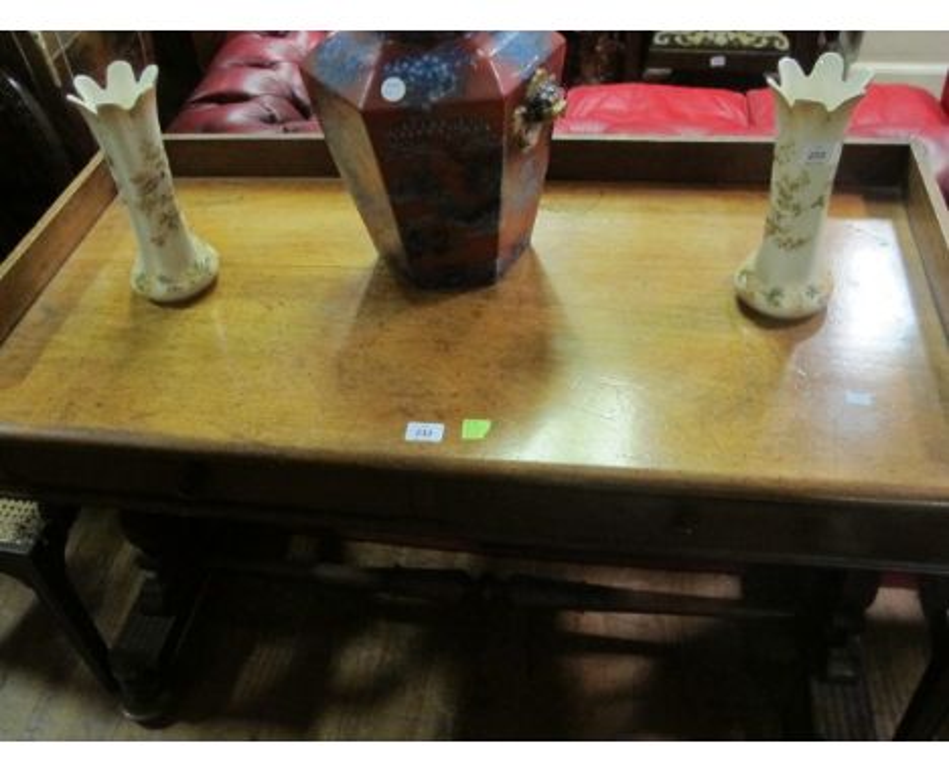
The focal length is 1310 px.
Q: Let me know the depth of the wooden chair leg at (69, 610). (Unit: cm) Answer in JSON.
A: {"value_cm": 191}
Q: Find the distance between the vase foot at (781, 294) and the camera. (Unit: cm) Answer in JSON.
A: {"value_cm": 156}
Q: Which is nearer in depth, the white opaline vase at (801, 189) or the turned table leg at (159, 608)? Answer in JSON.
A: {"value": "white opaline vase"}
